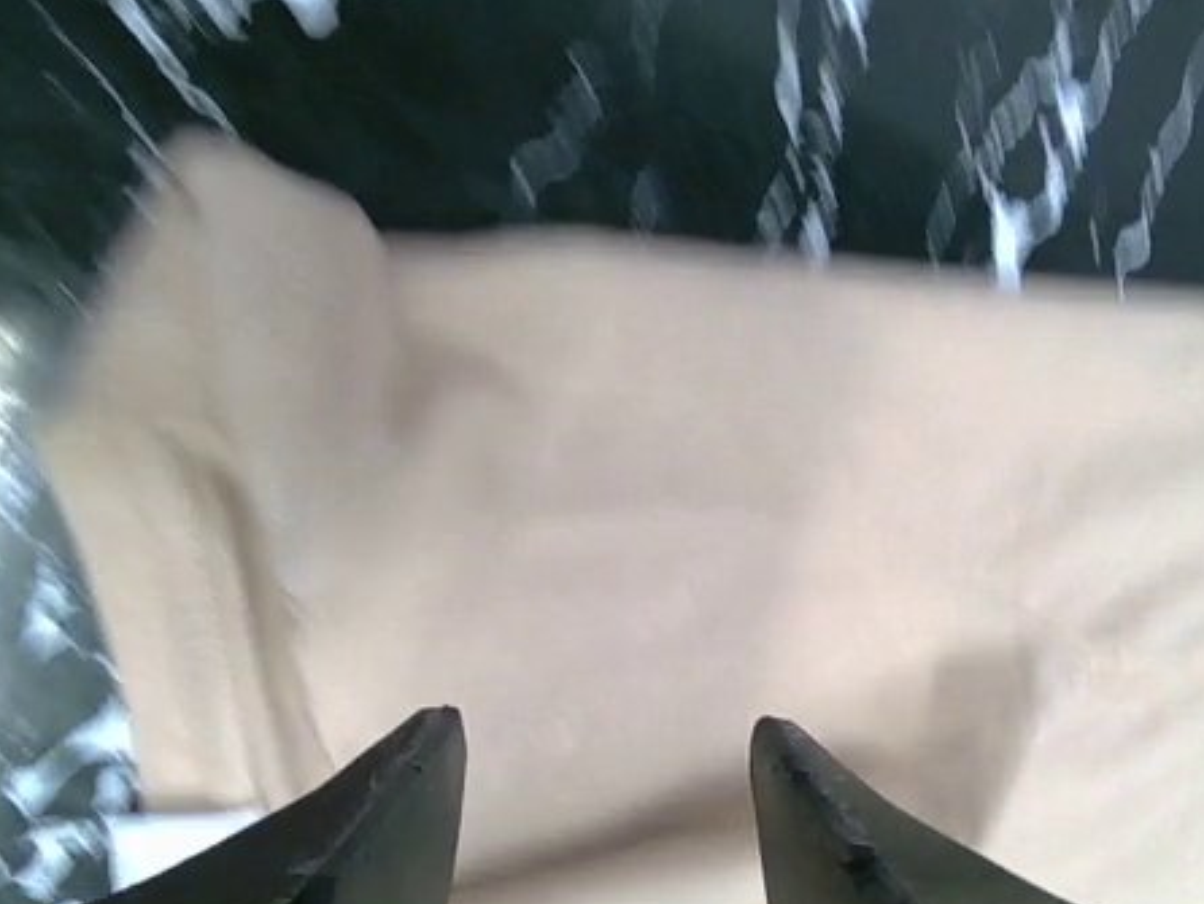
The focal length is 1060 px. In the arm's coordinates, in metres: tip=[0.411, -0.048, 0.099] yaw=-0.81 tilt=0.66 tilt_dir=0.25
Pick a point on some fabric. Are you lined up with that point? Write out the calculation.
Fabric: pixel (1110, 576)
Spot straight below the gripper: (472, 585)
Error right in the picture ~ 0.176 m
Error up in the picture ~ -0.013 m
Picture right, in the arm's axes = (cos(yaw), sin(yaw)) = (cos(-0.81), sin(-0.81)) = (0.689, -0.724)
Picture up, in the arm's axes = (-sin(yaw), cos(yaw)) = (0.724, 0.689)
Move = error right * picture right + error up * picture up = 0.176 * (0.689, -0.724) + (-0.013) * (0.724, 0.689) = (0.112, -0.136) m
Target = tip + move = (0.411, -0.048) + (0.112, -0.136) = (0.523, -0.184) m
Distance to move = sqrt(0.112**2 + (-0.136)**2) = 0.176 m
Lined up (within 0.02 m)? 0.176 >= 0.02, so no
